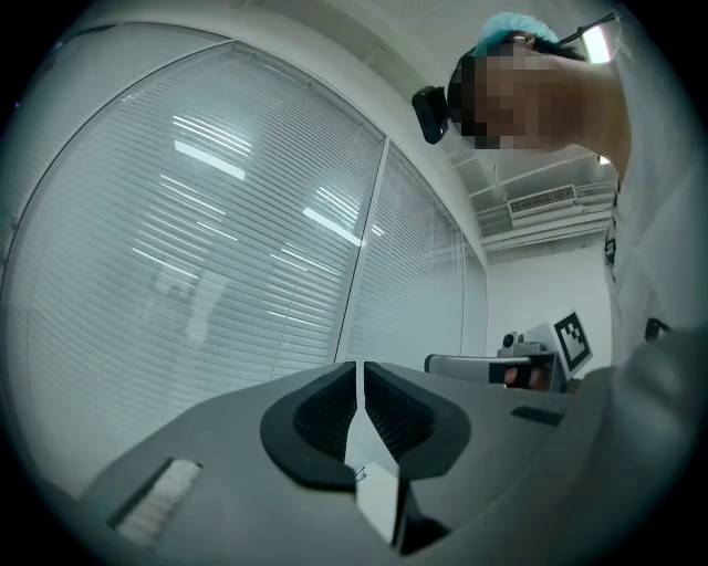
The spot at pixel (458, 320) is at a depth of 42 inches.
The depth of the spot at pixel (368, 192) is 26 inches.
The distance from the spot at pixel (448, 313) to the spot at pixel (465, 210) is 53 inches.
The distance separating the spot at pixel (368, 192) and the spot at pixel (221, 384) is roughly 32 inches.
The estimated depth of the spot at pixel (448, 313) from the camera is 38 inches.
